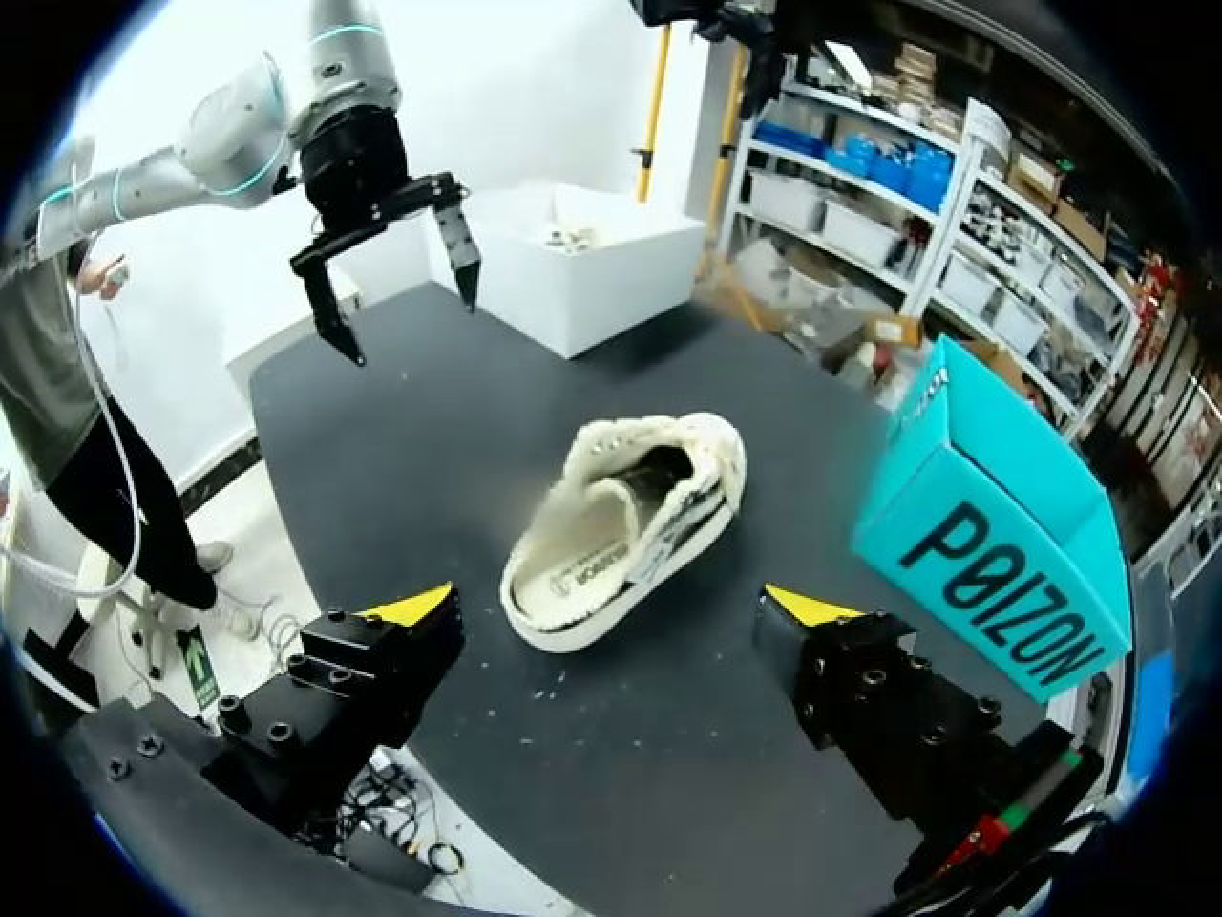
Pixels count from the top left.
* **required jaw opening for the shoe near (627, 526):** 11.5 cm
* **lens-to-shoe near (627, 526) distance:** 27.0 cm
